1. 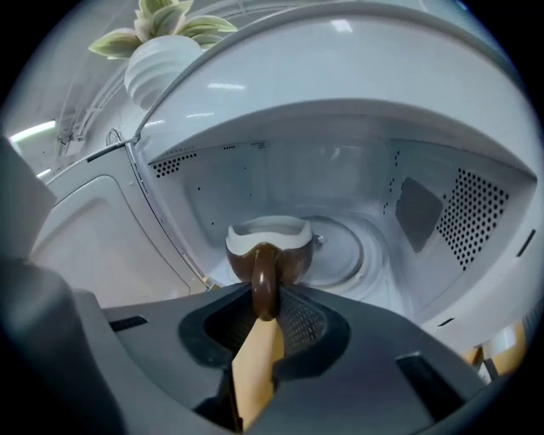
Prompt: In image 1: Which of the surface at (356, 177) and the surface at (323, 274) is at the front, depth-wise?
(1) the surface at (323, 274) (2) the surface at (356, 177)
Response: (1) the surface at (323, 274)

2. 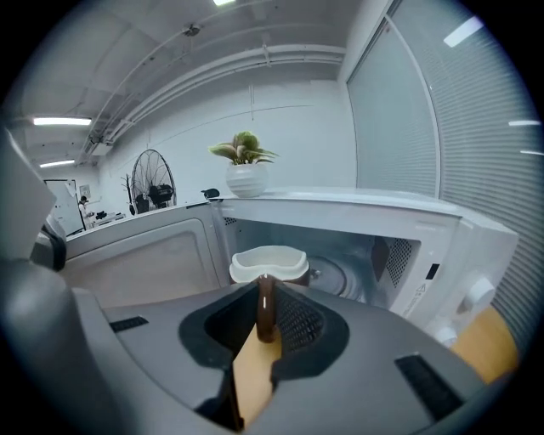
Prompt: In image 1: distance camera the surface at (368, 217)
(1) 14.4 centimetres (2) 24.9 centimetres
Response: (2) 24.9 centimetres

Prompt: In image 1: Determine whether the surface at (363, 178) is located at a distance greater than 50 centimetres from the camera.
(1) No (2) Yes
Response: (1) No

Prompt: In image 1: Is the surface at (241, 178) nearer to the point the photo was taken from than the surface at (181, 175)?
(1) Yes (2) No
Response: (2) No

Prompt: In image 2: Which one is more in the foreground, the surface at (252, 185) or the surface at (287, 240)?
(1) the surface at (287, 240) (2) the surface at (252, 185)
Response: (2) the surface at (252, 185)

